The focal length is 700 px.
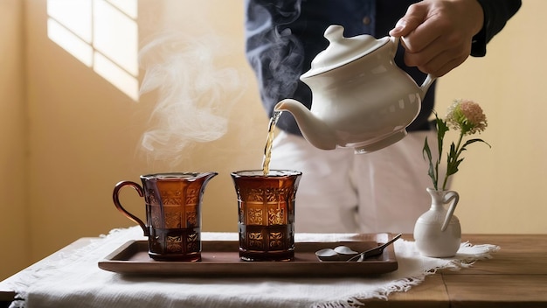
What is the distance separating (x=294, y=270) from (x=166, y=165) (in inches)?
88.0

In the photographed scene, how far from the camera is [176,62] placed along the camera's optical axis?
10.8ft

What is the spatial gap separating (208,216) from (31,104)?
954mm

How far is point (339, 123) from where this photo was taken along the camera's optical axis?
1.13m

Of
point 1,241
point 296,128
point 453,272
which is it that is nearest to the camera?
point 453,272

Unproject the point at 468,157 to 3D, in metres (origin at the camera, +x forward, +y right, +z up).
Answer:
(3.22, 0.90, -0.01)

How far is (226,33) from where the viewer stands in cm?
322

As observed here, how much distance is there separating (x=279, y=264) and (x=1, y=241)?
85.8 inches

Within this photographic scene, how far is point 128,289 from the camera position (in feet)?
3.37

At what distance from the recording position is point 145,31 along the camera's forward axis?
317cm

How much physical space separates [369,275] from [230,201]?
215 centimetres

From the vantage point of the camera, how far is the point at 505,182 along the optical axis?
3.20 meters

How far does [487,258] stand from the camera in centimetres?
122

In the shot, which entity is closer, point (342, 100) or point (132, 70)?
point (342, 100)

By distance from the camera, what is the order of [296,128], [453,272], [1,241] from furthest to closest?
[1,241] → [296,128] → [453,272]

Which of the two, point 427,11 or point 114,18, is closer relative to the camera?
point 427,11

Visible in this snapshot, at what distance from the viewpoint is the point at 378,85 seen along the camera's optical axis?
1.13m

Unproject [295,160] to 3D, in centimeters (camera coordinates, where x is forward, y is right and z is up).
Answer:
(186, 6, -2)

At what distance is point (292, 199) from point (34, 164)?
2.32 metres

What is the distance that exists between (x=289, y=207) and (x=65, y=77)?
229cm

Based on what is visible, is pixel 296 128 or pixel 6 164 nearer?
pixel 296 128

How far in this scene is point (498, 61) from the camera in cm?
317

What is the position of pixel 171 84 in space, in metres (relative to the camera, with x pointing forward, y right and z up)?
(3.21, -0.47, 0.32)
